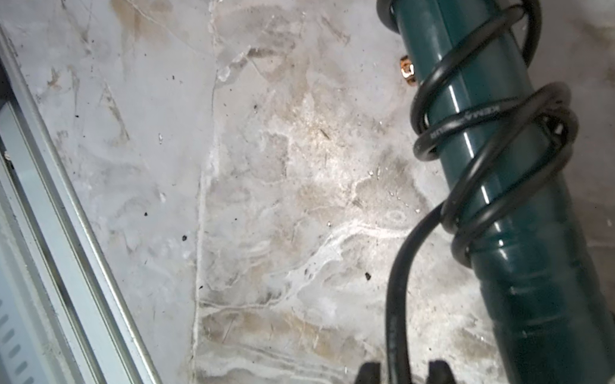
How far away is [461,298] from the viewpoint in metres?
0.163

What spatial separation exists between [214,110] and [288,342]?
0.118 metres

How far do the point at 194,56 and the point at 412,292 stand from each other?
162mm

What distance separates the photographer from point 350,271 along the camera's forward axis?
0.627ft

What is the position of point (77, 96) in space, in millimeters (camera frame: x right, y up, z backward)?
(-137, 57, -287)

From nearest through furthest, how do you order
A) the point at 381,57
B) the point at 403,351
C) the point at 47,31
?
1. the point at 403,351
2. the point at 381,57
3. the point at 47,31

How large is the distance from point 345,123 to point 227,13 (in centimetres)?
8.6

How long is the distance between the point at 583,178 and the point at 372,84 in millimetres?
94

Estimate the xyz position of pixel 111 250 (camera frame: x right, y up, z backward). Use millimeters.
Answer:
(-113, -31, -283)

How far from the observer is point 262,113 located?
0.690 feet

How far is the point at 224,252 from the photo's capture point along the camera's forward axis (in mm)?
233

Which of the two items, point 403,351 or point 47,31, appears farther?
point 47,31

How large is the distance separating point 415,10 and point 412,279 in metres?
0.106

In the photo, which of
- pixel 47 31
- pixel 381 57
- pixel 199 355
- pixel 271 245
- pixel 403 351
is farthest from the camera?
pixel 47 31

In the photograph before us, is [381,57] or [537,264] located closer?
[537,264]

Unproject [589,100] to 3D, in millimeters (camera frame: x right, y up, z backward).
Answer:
(104, 31, -127)

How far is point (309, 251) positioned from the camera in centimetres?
20.3

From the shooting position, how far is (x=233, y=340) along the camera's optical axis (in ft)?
0.772

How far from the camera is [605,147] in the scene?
0.126 meters

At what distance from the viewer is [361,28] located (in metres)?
0.175

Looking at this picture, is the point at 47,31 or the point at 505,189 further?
the point at 47,31

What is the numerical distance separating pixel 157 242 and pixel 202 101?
0.082m

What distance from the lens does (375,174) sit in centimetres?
17.9
